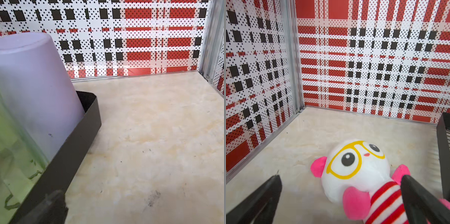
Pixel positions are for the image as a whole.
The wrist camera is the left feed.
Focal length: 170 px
If you stretched a string from point <153, 147> straight to the lilac tumbler at <33, 84>, how long would it be? Answer: 18.7 cm
Which is nearer to the camera, would you say: the lilac tumbler at <33, 84> or point <51, 5>? Answer: The lilac tumbler at <33, 84>
Where along the depth axis is point <193, 205>, counting from the camera? Answer: 19.6 cm
